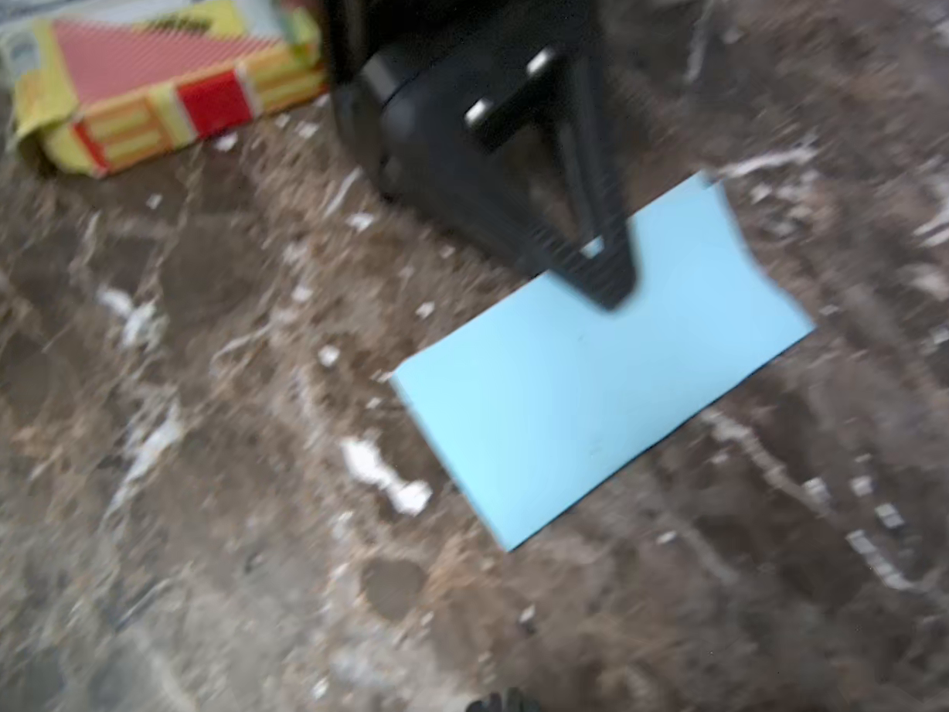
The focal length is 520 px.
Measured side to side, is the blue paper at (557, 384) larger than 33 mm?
yes
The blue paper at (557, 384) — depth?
15.4 cm or so.
